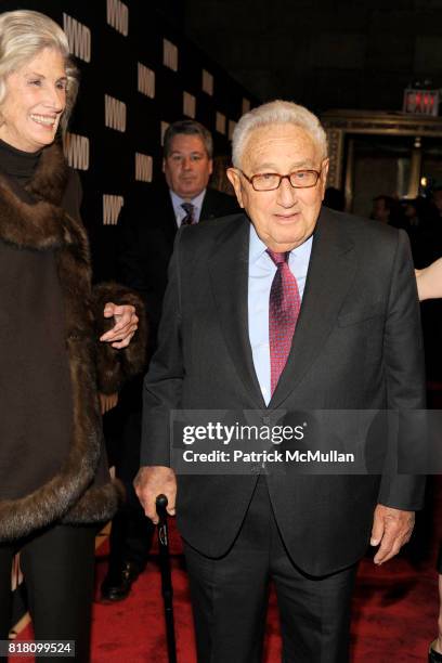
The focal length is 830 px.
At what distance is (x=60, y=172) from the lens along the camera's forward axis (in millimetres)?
1889

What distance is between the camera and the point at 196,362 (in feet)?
6.12

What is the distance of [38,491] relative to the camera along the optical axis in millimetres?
1779

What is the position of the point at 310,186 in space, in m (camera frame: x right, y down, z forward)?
(0.19, -0.31, 1.76)

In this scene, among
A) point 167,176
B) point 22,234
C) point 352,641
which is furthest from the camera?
point 167,176

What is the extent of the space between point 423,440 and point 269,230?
570 mm

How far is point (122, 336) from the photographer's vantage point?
2.05 metres

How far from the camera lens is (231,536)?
1810 millimetres

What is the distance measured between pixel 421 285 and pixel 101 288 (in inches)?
31.5

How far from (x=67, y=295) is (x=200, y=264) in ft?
1.02

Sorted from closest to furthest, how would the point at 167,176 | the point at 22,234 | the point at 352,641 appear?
1. the point at 22,234
2. the point at 352,641
3. the point at 167,176

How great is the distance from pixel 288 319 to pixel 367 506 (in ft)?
1.52

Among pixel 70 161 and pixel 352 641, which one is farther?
pixel 70 161

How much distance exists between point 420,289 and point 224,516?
73 centimetres

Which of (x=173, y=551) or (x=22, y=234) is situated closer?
(x=22, y=234)

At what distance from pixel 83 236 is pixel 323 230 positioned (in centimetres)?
56

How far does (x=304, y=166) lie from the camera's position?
1.76 metres

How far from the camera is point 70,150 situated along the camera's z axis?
3.68m

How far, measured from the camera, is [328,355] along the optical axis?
1749mm

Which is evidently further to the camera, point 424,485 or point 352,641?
point 352,641

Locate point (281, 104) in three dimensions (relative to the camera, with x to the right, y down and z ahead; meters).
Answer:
(0.13, -0.49, 1.80)

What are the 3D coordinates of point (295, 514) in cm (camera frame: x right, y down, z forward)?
(16, 39, 179)

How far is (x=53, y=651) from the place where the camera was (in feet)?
5.89
